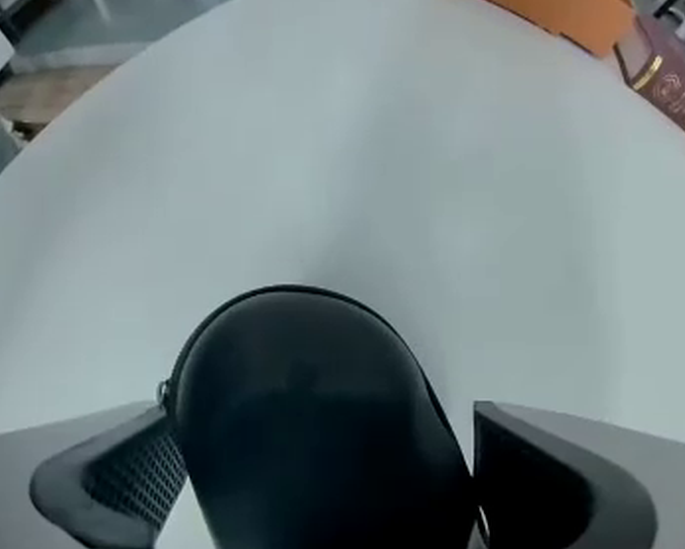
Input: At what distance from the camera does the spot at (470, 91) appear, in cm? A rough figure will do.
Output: about 17 centimeters
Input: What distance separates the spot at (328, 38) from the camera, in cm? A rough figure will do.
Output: about 18 centimeters
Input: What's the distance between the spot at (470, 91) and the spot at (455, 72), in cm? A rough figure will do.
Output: about 2 centimeters
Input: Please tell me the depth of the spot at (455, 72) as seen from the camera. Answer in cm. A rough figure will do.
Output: about 18 centimeters
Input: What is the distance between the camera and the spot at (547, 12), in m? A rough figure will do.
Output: about 0.19 meters
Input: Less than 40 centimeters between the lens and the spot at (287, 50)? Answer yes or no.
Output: yes
